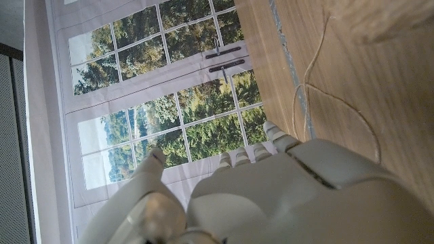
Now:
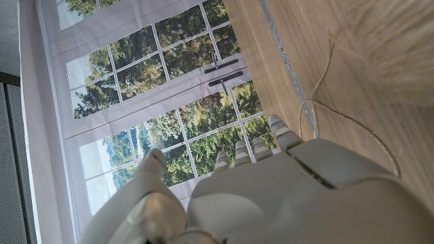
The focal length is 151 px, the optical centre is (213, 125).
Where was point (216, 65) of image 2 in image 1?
[218, 51]
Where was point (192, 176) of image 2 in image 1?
[186, 160]
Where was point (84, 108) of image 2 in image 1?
[84, 85]
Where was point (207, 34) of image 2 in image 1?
[211, 19]
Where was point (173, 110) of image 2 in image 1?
[172, 94]
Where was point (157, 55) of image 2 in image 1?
[159, 36]
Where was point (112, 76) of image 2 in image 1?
[113, 55]
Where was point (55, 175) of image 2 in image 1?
[53, 148]
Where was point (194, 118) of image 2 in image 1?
[192, 104]
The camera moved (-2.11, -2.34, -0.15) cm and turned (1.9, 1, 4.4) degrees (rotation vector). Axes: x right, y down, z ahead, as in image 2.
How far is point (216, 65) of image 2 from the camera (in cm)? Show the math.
Same point in image 1: (218, 51)
Lens distortion: small, but non-square pixels can throw off triangulation
Depth ≈ 54.0 cm
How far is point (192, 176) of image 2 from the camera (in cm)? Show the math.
Same point in image 1: (186, 160)
Lens distortion: small
Without the rotation = (186, 160) rotated by (-1.9, -1, -4.4) degrees = (186, 168)
Shift in y = 168 - 176 = -8 px, too small to triangulate
Depth ≈ 51.4 cm
